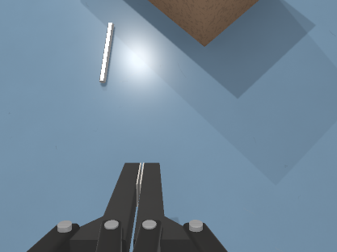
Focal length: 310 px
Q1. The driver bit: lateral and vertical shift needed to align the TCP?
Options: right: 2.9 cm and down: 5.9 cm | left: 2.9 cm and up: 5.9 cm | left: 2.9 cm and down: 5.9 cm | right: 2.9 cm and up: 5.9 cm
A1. left: 2.9 cm and up: 5.9 cm

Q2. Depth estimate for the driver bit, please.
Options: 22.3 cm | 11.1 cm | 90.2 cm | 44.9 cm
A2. 22.3 cm

